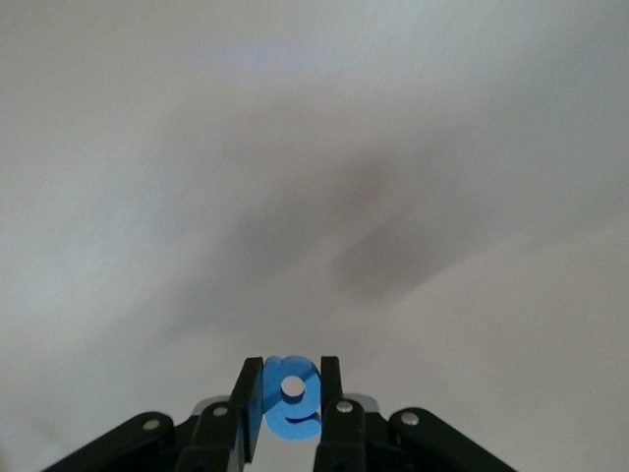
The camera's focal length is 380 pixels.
Operator: Give a pixel on a small blue foam letter, and its distance along the optical axis in inches.
Robot: (292,397), 6.0in
Operator: Give an estimate of the distance between point (23,77) and point (499,22). I need it in inches.
Robot: About 8.3in.
